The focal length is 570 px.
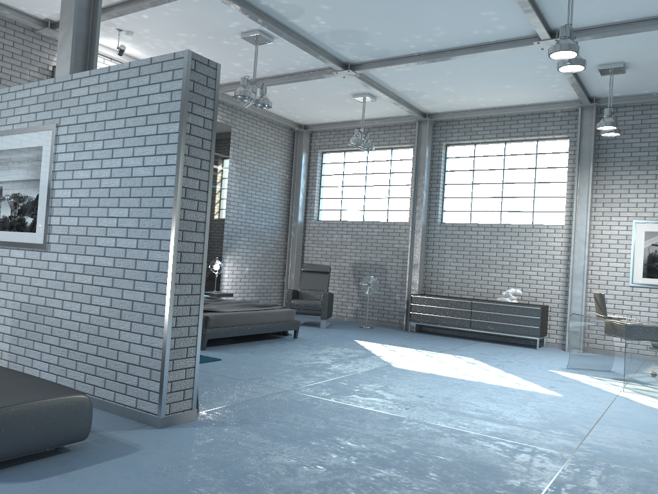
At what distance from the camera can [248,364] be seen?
6128 mm

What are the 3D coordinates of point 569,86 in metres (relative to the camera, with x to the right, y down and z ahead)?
(3.59, -2.39, 8.49)

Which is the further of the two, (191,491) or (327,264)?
(327,264)

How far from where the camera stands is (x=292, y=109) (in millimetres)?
10863

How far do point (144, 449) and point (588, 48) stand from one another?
675 cm

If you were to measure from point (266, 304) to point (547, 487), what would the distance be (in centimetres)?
557

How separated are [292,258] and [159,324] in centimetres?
828

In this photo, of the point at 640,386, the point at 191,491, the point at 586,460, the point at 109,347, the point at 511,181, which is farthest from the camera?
the point at 511,181

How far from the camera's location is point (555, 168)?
379 inches

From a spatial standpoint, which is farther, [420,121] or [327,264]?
[327,264]

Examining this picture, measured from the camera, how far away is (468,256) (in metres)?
10.2

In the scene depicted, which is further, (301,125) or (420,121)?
(301,125)

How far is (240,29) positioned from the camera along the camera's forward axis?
23.5 ft

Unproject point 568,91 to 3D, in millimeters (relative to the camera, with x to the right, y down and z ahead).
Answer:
(3668, -2378, 8733)

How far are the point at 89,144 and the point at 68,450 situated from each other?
225 centimetres

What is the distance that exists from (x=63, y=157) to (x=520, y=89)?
6.82m

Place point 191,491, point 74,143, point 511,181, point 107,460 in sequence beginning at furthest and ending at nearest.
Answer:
point 511,181, point 74,143, point 107,460, point 191,491

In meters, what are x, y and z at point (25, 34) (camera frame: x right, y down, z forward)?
(-3.91, -2.74, 7.34)

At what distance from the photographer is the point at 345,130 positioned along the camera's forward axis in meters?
11.8

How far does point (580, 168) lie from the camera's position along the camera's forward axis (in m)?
9.04

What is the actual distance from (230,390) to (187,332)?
3.98 ft

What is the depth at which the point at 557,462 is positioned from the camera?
3580mm

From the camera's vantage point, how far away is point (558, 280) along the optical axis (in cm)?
933
